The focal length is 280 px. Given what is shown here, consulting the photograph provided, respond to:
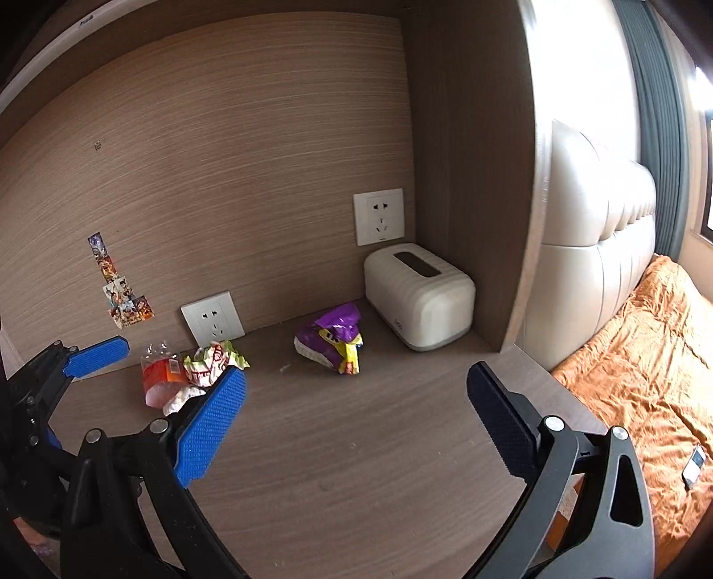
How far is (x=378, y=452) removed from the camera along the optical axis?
247mm

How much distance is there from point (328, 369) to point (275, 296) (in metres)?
0.152

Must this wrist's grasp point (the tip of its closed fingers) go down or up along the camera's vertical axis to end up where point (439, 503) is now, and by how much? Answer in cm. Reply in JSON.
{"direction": "down", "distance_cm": 15.9}

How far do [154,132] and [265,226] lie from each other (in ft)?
0.729

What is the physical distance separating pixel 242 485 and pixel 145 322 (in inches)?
12.08

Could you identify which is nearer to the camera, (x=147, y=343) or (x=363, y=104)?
(x=363, y=104)

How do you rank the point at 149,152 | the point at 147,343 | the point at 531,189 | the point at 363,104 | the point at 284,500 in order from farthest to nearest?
the point at 147,343, the point at 363,104, the point at 149,152, the point at 531,189, the point at 284,500

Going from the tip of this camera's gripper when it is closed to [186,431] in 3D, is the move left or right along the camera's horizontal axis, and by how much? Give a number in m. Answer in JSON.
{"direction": "left", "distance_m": 0.052}

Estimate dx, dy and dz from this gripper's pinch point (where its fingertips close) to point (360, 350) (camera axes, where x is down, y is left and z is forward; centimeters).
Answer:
(4.5, -0.6, 25.4)

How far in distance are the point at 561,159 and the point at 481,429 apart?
485mm

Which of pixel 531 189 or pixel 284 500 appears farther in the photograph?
pixel 531 189

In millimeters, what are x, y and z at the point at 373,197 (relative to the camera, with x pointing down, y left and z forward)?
(-148, -28, 406)

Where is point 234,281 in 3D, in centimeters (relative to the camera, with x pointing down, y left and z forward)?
(-1.8, 18.3, 38.8)

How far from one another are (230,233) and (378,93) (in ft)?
0.991

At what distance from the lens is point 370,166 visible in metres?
0.386

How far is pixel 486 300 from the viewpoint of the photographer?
0.345 m

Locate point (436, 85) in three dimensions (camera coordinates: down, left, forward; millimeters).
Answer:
(-288, -113, 286)

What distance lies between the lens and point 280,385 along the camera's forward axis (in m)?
0.337

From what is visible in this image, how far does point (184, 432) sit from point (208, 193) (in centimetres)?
34.1

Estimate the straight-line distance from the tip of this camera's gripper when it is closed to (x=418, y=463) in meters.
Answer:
0.179

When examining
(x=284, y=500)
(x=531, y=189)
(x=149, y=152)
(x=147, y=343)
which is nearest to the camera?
(x=284, y=500)

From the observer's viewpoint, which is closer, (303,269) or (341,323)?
(341,323)

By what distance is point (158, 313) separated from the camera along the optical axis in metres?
0.357

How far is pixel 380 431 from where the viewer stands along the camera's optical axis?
10.58 inches

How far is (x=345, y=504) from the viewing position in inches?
7.84

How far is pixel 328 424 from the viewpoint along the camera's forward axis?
0.282m

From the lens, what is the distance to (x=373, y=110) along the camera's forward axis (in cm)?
34.2
